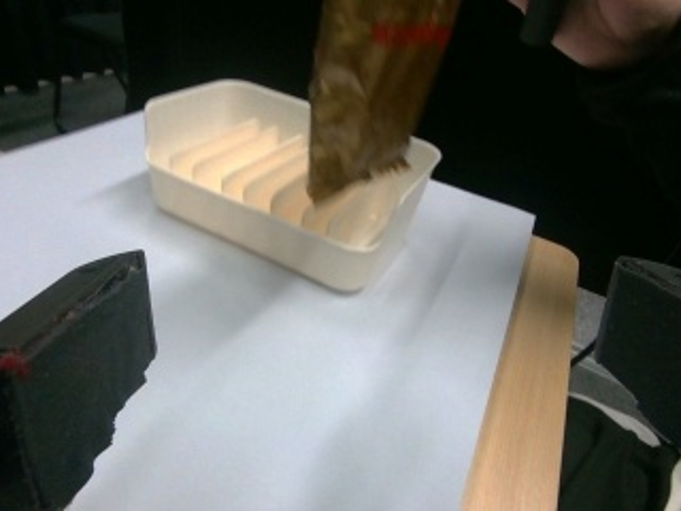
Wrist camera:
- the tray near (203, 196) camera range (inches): 14.4
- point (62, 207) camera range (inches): 15.5
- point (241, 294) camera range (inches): 13.6
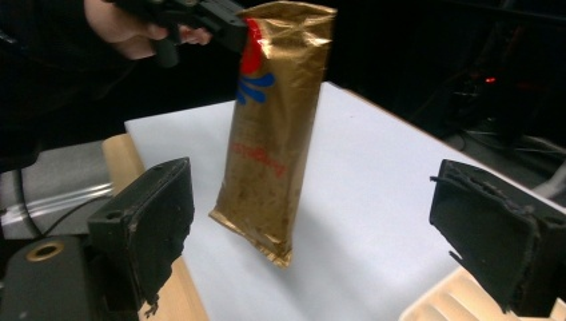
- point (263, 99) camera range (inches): 7.4
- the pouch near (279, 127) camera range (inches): 7.3
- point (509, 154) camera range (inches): 65.6
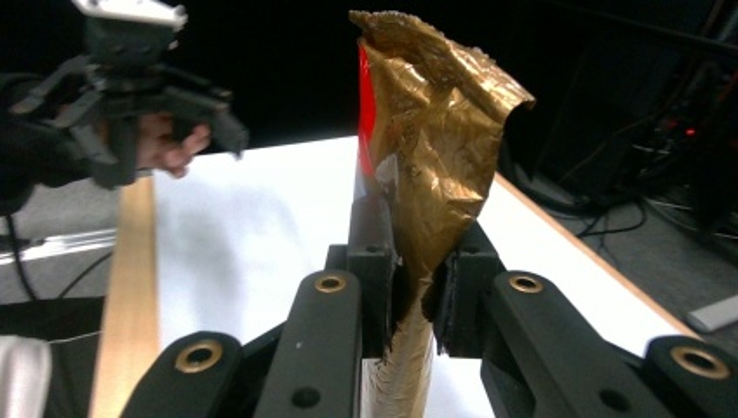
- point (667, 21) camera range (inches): 42.8
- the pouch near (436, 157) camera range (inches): 3.2
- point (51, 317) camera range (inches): 18.2
